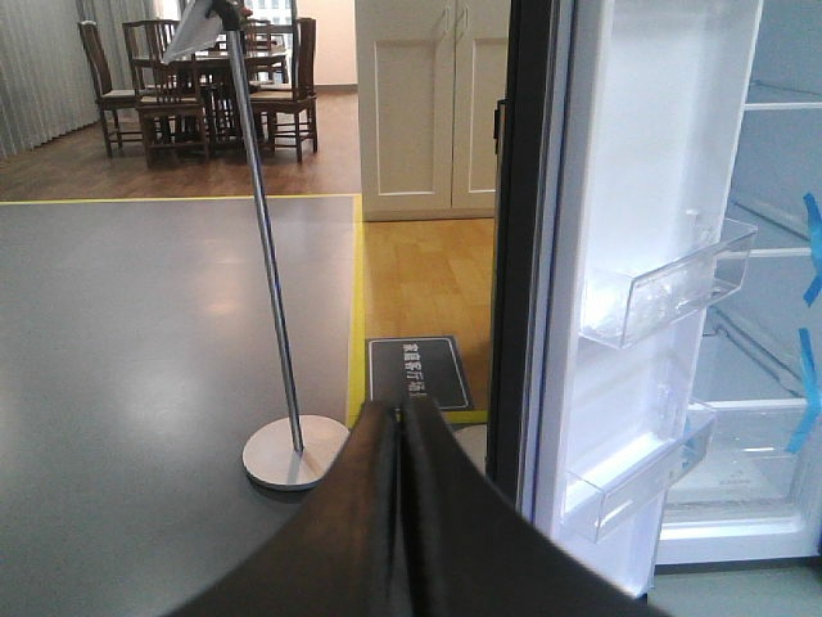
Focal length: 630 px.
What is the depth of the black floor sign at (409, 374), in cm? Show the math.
Actual size ≈ 28.9 cm
Opposite edges: (367, 376), (462, 372)
Apparent size = √((462 - 367)² + (376 - 372)²) = 95 px
Depth = focal length · actual size / apparent size = 630 · 28.9 / 95 = 191.7 cm
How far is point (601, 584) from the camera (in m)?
0.06
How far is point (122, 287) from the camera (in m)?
2.63
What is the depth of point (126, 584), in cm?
123.7
